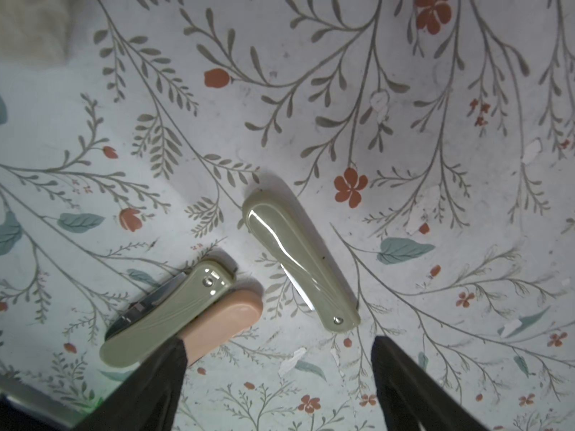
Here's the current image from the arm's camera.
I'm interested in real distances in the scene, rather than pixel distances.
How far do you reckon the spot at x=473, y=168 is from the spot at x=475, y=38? 0.054 metres
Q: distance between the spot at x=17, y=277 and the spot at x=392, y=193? 0.217 metres
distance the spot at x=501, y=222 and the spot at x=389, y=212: 0.065 metres
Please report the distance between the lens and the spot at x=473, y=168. 0.124 metres
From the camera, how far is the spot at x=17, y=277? 0.138 metres
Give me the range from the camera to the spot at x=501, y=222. 0.135 metres
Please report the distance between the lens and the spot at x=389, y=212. 0.131 metres
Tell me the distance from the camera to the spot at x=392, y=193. 0.127 metres
